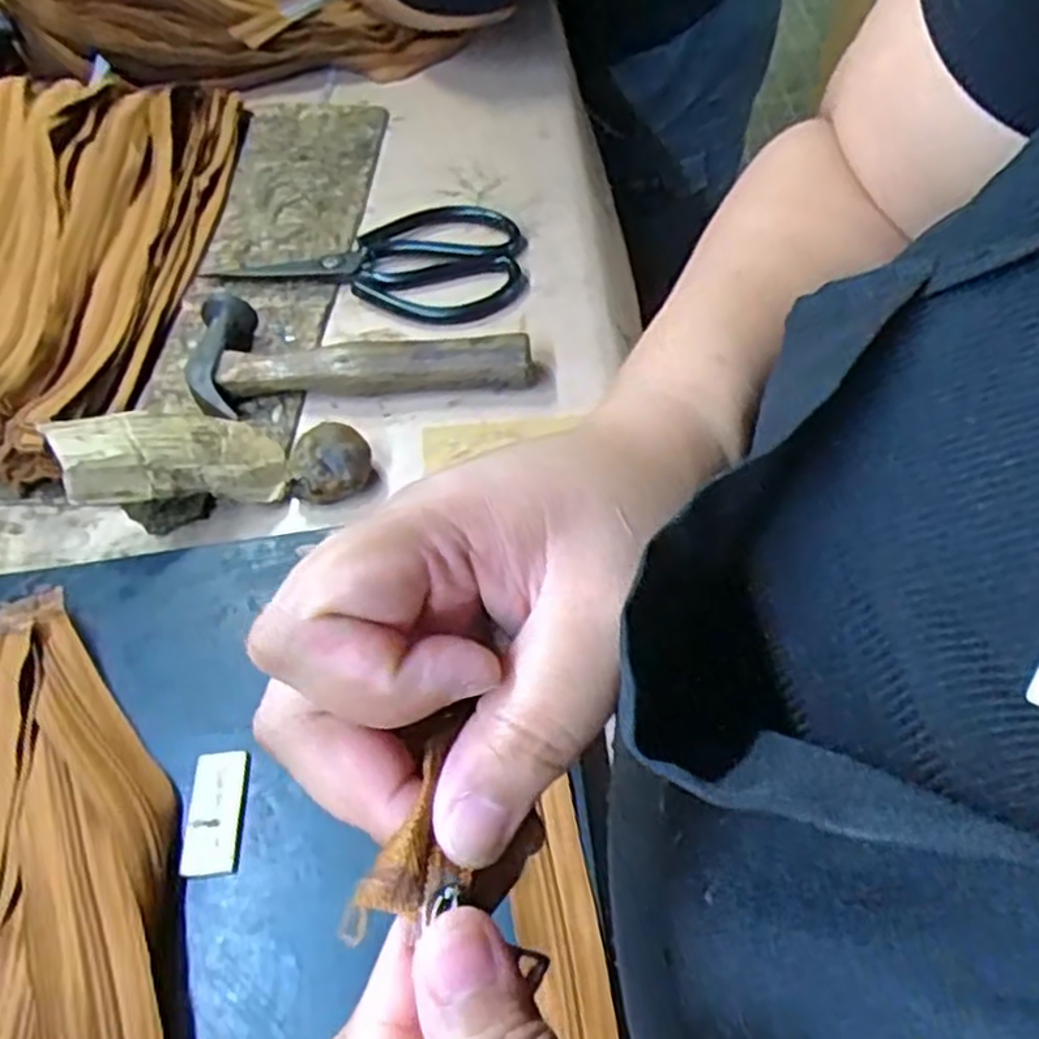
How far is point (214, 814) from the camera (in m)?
0.351
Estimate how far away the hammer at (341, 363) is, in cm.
51.5
